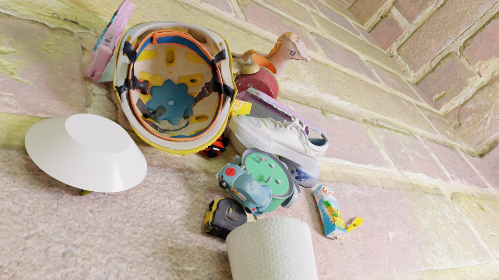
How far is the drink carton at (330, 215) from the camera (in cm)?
79.6
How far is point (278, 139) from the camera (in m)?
0.703
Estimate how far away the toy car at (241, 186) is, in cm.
61.5
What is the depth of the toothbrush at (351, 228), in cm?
82.9
